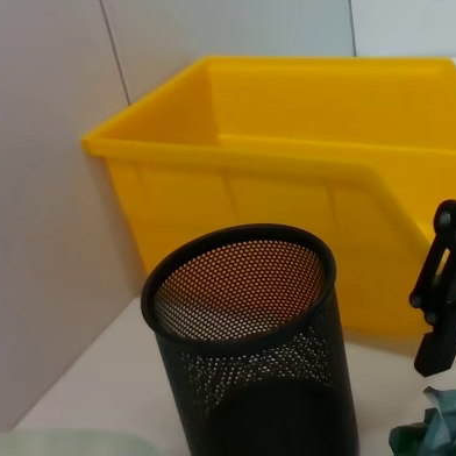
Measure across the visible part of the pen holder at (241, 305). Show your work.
True size ≈ 7.3 cm
Opposite edges: (163, 358), (341, 335)
Size in pixels = √((341 - 163)² + (358 - 335)²) = 179 px
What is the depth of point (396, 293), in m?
0.37
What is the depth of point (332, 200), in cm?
35.5
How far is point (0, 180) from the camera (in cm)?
36.3
